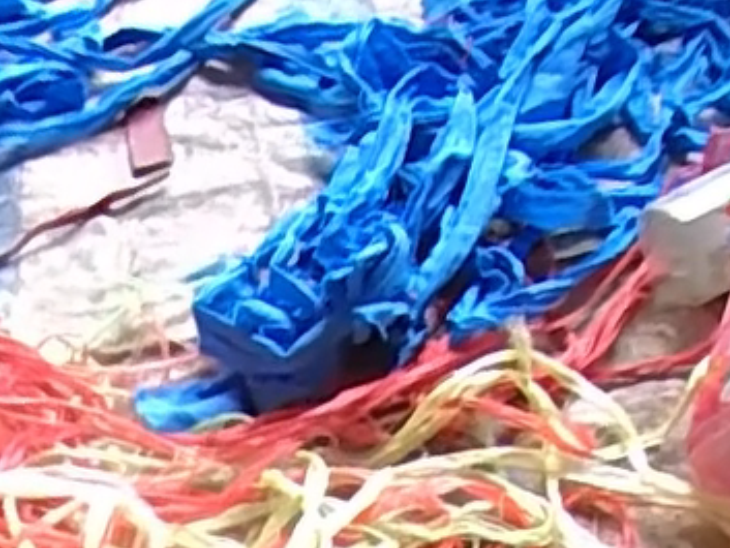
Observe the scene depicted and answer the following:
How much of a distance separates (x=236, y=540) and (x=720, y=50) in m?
0.616

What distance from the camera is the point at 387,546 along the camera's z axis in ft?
2.068

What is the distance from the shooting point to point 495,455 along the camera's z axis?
68.0 centimetres

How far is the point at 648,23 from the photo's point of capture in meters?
1.043

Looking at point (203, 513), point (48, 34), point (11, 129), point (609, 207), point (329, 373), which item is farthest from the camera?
point (48, 34)

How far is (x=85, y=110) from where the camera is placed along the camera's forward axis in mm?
1018

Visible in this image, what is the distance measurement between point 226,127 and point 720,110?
1.321 feet

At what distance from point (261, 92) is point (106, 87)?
0.445 ft

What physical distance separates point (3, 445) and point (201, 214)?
0.313 meters

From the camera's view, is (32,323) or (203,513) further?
(32,323)

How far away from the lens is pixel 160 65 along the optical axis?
1051mm

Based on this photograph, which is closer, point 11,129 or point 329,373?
point 329,373

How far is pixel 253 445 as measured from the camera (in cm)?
68.6

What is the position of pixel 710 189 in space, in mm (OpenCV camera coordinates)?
(229, -56, 781)

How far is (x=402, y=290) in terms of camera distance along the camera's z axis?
0.747 metres

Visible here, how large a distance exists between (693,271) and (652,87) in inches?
10.19

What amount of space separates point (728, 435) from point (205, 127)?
1.752 feet

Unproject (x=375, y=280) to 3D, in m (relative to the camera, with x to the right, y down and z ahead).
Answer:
(0.006, 0.004, 0.722)

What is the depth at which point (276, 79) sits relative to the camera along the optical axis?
3.396 ft

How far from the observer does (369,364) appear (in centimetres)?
76.8

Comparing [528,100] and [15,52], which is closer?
[528,100]

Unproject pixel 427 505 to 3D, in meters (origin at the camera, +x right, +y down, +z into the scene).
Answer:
(0.035, 0.129, 0.656)

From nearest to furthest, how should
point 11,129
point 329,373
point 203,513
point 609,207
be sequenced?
1. point 203,513
2. point 329,373
3. point 609,207
4. point 11,129
